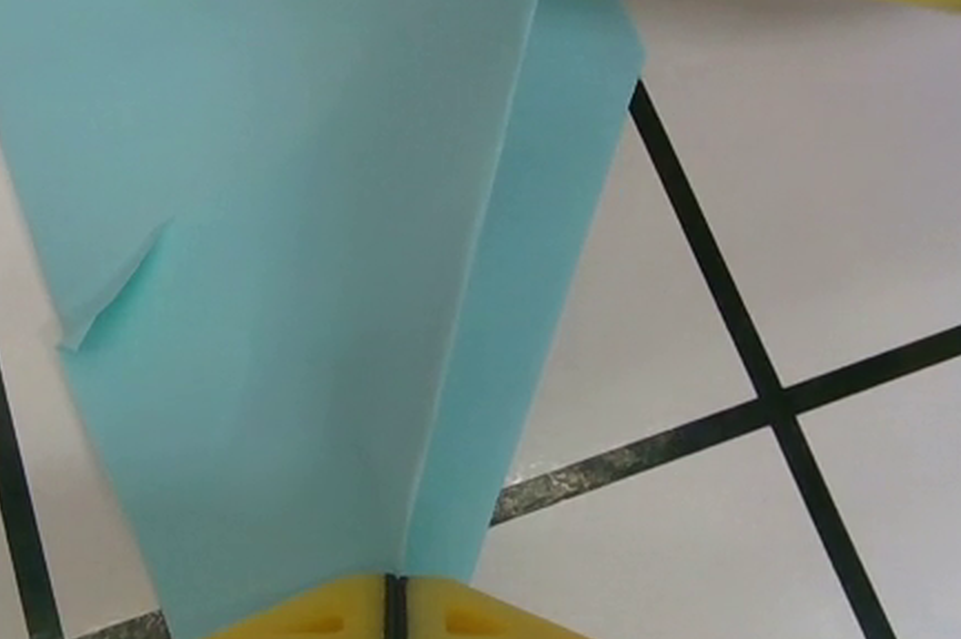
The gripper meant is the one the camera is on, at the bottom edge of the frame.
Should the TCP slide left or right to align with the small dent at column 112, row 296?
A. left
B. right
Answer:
A
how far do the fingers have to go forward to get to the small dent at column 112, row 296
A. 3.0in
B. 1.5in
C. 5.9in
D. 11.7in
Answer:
B
